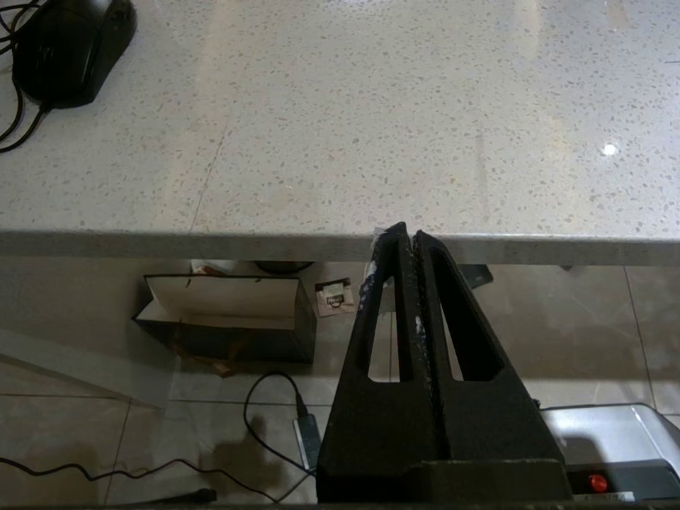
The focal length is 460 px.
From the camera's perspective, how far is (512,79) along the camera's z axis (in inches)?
13.38

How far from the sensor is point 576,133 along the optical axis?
0.314 meters

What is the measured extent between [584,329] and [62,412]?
49.91 inches

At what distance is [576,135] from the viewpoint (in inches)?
12.34

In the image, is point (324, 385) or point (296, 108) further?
point (324, 385)

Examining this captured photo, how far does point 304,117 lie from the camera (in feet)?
1.135

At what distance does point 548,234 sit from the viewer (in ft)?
0.926

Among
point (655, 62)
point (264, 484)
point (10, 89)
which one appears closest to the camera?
point (655, 62)

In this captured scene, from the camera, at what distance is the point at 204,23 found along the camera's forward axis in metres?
0.406

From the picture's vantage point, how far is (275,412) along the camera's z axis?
1085mm

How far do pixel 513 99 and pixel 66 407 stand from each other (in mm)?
1239

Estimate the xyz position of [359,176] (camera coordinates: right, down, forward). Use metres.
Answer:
(0.014, -0.054, 0.317)

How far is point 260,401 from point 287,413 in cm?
7.2

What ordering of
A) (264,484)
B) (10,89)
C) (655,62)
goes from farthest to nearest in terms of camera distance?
(264,484) > (10,89) > (655,62)

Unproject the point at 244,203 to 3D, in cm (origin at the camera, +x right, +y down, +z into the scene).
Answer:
(-6.5, -3.5, 31.7)

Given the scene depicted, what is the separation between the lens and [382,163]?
0.319 meters

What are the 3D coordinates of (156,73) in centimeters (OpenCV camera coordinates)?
(-14.8, -14.8, 38.4)

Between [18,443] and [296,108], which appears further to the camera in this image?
[18,443]

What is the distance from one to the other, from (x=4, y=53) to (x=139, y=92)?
0.488ft

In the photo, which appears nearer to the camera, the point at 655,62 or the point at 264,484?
the point at 655,62

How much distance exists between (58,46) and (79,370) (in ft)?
2.152

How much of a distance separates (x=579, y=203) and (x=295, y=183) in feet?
0.623

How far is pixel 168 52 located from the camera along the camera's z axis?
1.291 ft
